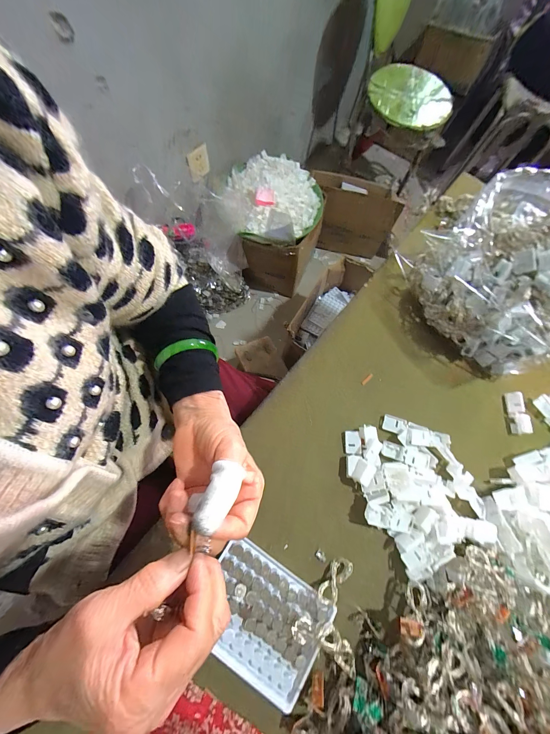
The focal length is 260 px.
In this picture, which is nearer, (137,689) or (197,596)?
(137,689)

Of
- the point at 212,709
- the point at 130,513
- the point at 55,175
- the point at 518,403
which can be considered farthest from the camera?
the point at 518,403

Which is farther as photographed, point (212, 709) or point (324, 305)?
point (324, 305)

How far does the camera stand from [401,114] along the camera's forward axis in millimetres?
1082

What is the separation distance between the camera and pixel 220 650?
0.821 ft

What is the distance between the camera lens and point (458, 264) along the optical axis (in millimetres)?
343

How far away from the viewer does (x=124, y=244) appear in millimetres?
238

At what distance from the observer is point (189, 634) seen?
149 millimetres

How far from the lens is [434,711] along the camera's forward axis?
0.217 m

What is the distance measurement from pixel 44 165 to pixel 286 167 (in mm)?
1025

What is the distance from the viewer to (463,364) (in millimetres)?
379

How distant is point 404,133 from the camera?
115.5cm

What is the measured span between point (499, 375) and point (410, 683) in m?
0.366

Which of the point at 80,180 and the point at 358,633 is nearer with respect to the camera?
the point at 80,180

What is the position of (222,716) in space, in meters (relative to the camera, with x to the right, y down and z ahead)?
(-0.048, 0.320, 0.238)

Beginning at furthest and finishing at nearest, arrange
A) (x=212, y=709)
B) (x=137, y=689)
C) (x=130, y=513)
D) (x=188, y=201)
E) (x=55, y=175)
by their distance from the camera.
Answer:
(x=188, y=201) > (x=130, y=513) > (x=212, y=709) > (x=55, y=175) > (x=137, y=689)

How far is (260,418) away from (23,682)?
0.808ft

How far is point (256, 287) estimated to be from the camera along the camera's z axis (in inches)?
47.55

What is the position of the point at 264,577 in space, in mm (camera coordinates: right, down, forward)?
(-11, 223, 275)

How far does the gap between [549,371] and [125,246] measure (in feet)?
1.886

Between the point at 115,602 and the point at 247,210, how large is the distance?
103.4 cm

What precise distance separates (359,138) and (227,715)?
6.798ft

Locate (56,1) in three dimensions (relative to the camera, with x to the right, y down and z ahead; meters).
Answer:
(-0.381, -0.635, 0.453)
